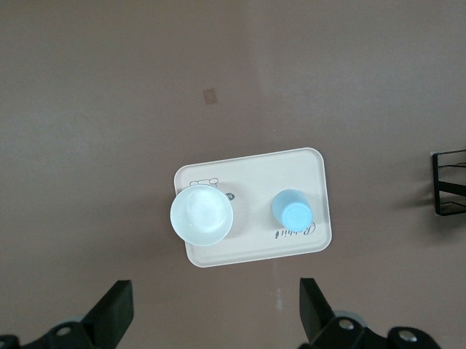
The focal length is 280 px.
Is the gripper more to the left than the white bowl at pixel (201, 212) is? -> Nope
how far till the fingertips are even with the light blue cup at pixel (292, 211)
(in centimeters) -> 33.6
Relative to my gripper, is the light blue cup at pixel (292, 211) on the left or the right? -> right
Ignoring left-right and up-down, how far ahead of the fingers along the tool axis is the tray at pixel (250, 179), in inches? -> 16.5
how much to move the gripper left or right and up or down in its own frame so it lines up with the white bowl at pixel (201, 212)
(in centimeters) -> left 5.9; down 4.5
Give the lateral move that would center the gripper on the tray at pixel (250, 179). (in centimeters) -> right 4.0
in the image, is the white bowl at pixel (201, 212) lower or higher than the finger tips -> Higher
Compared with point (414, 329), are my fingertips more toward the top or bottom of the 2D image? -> Top
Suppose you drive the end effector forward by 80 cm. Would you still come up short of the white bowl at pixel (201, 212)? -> Nope
